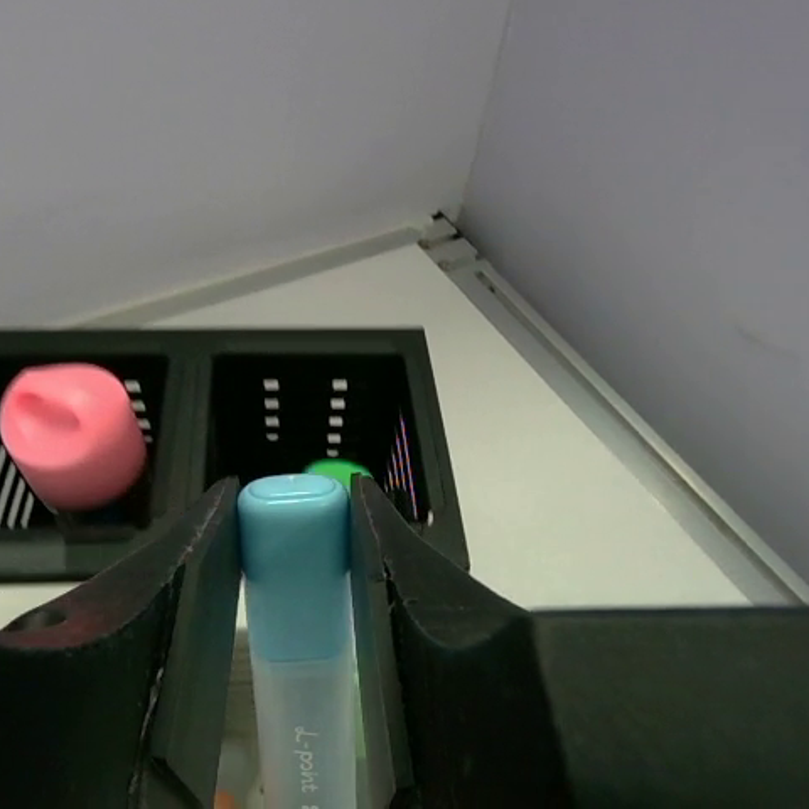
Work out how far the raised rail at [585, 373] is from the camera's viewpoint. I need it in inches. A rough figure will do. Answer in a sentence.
The distance from the camera to the raised rail at [585, 373] is 18 inches.
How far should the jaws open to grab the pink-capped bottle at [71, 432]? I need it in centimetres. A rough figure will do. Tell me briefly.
Edge to edge, the pink-capped bottle at [71, 432] spans 4 centimetres.
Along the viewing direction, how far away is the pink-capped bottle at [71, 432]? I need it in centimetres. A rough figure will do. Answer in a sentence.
The pink-capped bottle at [71, 432] lies at roughly 21 centimetres from the camera.
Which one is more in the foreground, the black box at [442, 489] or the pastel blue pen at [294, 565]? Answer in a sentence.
Of the black box at [442, 489] and the pastel blue pen at [294, 565], the lower depth value goes to the pastel blue pen.
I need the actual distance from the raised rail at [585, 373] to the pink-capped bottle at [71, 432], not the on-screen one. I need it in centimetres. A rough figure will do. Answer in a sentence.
The Euclidean distance from the raised rail at [585, 373] to the pink-capped bottle at [71, 432] measures 37 centimetres.
